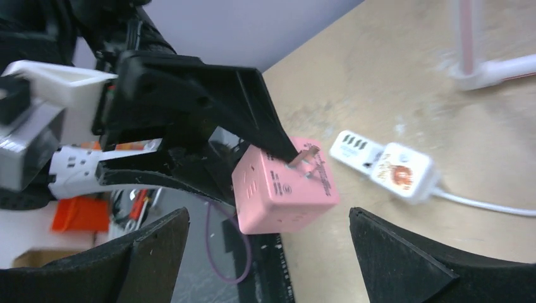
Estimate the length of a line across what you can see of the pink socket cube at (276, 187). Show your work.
Actual span ≈ 7.9 cm
Opposite edges: (234, 190), (333, 185)
Span in the image = sqrt((333 - 234)^2 + (190 - 185)^2) = 99 px
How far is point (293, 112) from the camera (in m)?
0.563
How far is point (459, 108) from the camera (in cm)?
38.7
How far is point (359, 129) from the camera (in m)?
0.468
